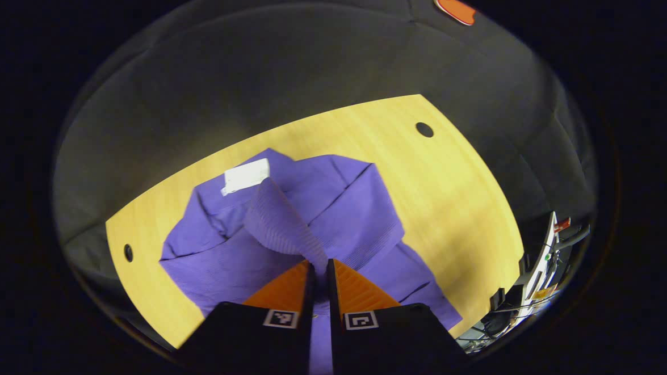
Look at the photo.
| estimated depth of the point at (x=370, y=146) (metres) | 0.37 |
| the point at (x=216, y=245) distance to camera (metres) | 0.26 |
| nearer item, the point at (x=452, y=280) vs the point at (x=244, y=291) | point at (x=244, y=291) |
